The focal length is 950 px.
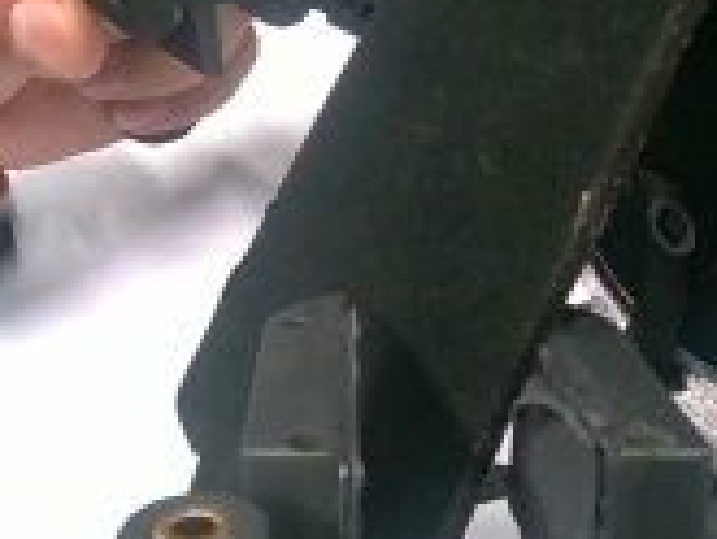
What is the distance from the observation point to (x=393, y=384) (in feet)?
0.31

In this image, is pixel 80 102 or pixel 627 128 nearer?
pixel 627 128

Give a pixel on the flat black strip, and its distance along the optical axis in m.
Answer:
[480, 189], 0.090 m

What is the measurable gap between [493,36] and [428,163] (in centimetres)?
1.4

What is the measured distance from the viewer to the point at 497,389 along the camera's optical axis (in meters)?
0.08

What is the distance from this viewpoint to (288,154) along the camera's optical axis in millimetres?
277

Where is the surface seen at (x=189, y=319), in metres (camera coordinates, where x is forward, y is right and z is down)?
(0.246, -0.044, 0.013)

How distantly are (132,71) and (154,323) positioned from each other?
0.07 meters

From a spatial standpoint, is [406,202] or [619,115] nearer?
[619,115]

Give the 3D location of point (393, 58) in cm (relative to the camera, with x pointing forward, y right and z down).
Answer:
(10.9, 0.4, -2.4)

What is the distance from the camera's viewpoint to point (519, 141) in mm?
87

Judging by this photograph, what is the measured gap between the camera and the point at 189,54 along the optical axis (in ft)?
0.63

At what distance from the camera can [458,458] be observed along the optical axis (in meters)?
0.09

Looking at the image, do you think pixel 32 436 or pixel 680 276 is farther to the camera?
pixel 32 436

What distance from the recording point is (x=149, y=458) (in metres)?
0.22

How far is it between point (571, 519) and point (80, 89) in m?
0.19

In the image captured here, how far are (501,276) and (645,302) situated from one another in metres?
0.06

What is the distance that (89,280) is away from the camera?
277mm
